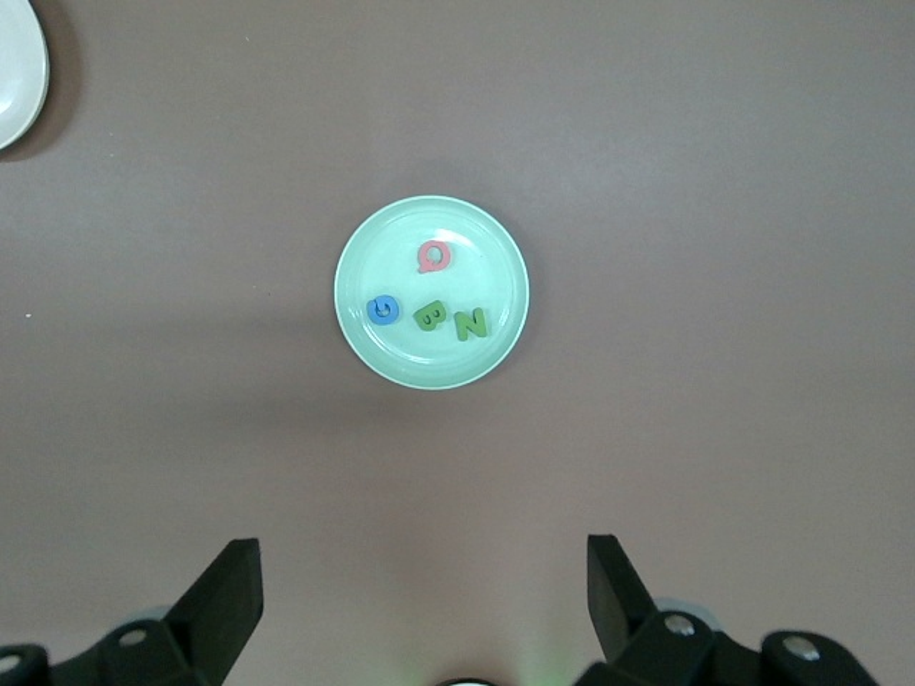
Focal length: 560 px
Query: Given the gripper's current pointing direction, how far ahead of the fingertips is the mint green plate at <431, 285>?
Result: About 43.0cm
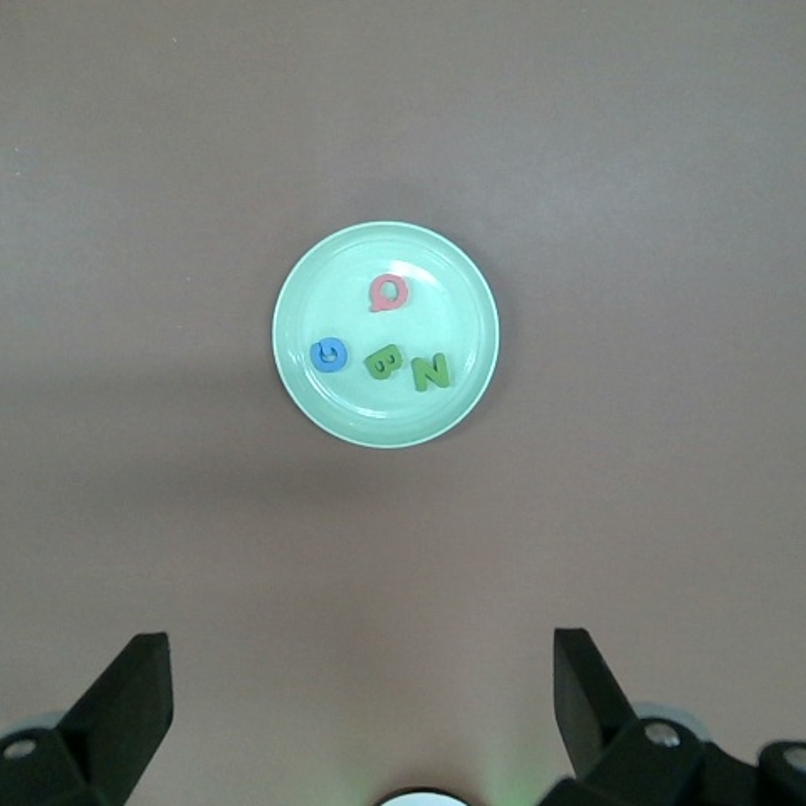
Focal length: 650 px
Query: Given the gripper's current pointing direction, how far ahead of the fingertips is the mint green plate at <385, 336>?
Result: About 43.6cm
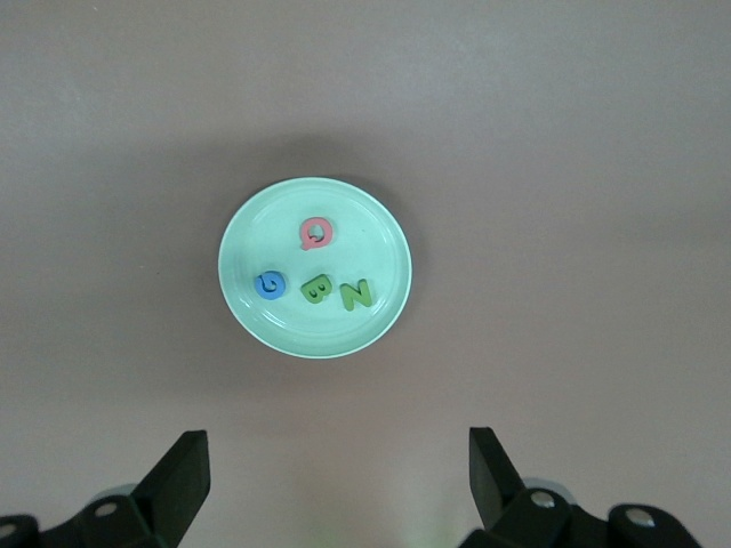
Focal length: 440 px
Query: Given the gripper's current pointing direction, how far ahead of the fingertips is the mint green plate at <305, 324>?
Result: About 33.2cm
